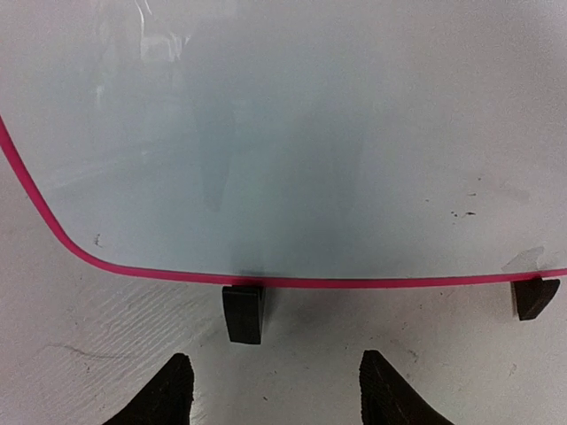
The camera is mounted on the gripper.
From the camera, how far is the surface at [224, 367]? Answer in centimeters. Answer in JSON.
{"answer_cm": 12.7}
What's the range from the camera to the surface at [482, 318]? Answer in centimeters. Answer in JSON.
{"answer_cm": 13.7}
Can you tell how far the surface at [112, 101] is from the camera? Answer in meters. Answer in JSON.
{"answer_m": 0.064}
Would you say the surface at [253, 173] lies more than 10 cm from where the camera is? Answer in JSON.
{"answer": false}
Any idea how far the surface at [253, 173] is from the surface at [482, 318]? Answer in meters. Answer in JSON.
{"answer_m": 0.150}
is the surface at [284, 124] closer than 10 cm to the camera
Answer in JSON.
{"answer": true}
